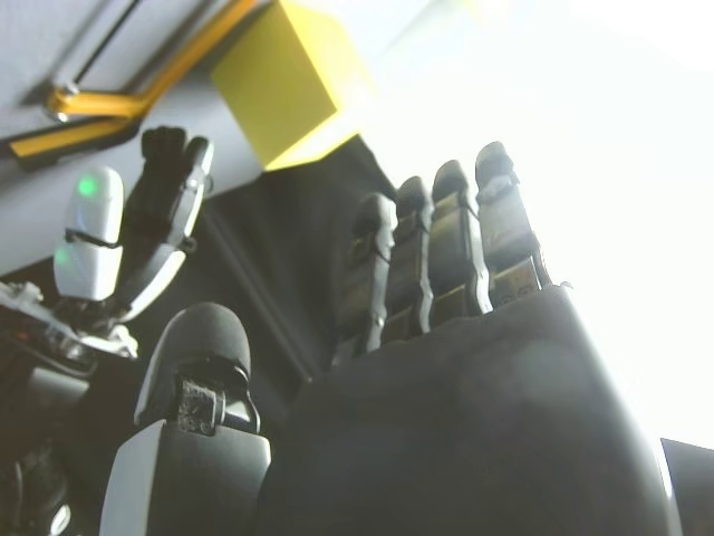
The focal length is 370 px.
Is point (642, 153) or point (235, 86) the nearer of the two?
point (235, 86)

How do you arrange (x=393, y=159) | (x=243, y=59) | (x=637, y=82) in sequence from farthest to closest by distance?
1. (x=393, y=159)
2. (x=637, y=82)
3. (x=243, y=59)

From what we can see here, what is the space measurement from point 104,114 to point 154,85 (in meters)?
0.06

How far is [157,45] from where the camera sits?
0.935ft

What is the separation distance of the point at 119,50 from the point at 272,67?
0.12 m

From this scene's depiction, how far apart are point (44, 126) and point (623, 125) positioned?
72.0 centimetres

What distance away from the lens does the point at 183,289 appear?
2.752 feet

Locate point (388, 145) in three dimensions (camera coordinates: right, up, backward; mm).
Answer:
(15, 304, -800)

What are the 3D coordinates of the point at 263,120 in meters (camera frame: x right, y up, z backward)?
(-0.115, 0.161, -0.359)

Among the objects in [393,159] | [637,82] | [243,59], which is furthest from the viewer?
[393,159]

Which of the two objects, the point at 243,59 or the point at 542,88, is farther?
the point at 542,88

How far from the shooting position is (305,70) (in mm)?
327

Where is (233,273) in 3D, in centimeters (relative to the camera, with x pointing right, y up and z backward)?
(-34.7, 2.9, -86.0)

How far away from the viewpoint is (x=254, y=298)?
857 mm

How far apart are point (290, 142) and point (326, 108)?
5.1 cm

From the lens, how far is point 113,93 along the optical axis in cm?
30.8

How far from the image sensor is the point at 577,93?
22.61 inches

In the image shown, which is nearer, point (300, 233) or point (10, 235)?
point (10, 235)

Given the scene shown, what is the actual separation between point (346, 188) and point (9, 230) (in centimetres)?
62.1

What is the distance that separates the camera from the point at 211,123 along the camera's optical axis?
1.541ft

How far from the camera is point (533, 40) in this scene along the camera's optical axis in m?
0.56

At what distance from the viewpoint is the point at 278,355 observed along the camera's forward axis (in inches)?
33.26

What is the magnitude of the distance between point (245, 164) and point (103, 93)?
0.43 meters
